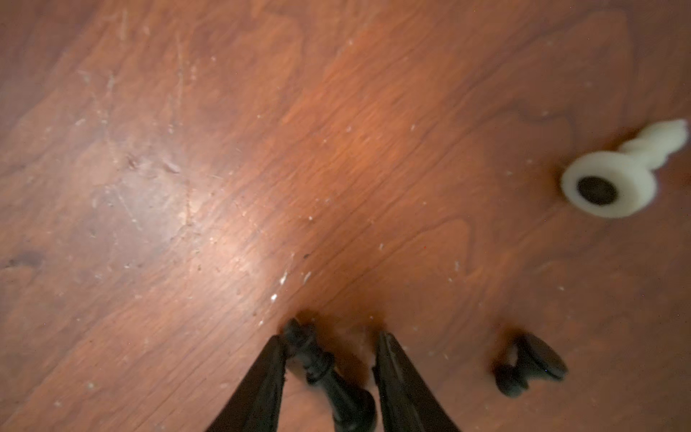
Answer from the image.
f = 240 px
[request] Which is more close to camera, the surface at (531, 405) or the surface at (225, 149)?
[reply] The surface at (225, 149).
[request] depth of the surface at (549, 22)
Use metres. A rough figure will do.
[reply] 0.07 m.
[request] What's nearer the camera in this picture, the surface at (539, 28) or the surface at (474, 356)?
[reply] The surface at (539, 28).
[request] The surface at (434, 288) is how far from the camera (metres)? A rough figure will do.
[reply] 0.09 m.
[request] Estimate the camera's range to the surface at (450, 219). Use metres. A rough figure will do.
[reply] 0.09 m.
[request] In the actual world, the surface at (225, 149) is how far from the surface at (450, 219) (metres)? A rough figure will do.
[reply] 0.08 m.
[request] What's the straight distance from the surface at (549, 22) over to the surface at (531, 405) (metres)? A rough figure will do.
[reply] 0.14 m.
